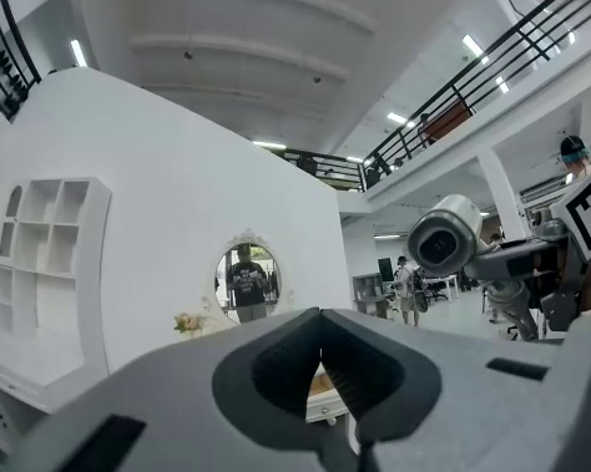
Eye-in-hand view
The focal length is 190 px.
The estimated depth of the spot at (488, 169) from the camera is 144 cm.
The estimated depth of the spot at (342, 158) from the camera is 384 cm.
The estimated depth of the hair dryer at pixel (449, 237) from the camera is 16 cm.
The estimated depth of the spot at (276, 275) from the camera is 136 cm.
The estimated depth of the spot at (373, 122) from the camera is 481 cm.
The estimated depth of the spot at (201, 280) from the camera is 118 cm.
